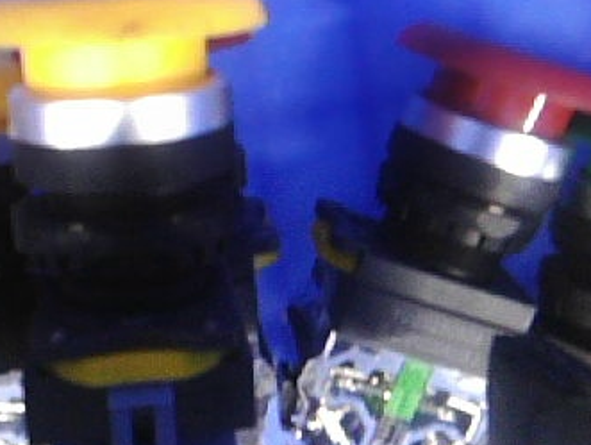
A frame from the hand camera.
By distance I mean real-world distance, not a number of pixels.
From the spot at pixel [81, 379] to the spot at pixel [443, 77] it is 8.1 cm.
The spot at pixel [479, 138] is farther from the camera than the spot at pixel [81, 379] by 3.7 cm.
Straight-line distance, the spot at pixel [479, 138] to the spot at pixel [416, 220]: 1.7 cm.
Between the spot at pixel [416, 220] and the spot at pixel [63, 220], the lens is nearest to the spot at pixel [63, 220].
